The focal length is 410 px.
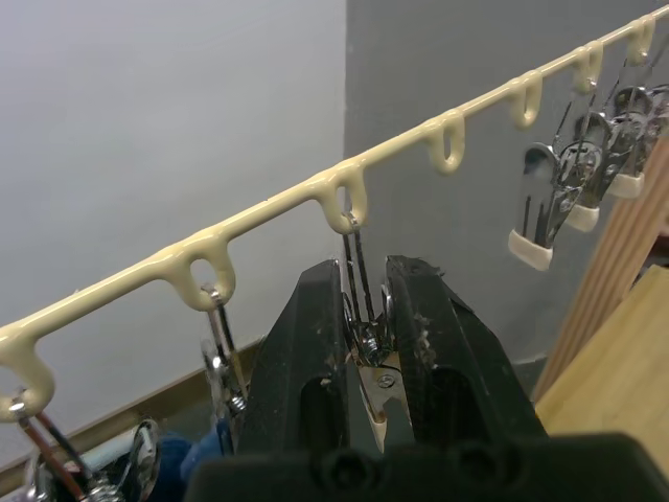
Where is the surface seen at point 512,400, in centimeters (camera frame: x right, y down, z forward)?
(2.6, 2.2, 6.1)

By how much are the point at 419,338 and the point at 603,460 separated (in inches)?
1.18

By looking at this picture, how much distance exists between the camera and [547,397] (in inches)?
13.10

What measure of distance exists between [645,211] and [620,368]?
15.8cm

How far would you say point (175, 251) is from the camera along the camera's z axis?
0.287 ft

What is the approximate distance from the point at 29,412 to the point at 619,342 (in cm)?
44.7

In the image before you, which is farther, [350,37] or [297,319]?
[350,37]

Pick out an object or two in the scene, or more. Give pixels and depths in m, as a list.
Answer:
- clip (368, 362): 0.098 m

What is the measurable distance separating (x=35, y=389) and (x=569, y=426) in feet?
1.13

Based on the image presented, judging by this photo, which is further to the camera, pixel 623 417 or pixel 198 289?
pixel 623 417

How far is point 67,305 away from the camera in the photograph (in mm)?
81

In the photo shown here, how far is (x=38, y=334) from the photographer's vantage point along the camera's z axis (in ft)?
0.27

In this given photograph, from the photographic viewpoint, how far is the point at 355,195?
0.335 feet

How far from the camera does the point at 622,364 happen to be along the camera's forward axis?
14.30 inches

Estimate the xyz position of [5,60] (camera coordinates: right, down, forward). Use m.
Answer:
(-0.452, -0.257, 0.555)

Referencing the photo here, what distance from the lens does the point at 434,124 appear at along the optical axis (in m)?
0.12

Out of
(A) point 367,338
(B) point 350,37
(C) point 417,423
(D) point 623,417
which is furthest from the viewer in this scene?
(B) point 350,37

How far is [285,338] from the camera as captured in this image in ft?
0.24
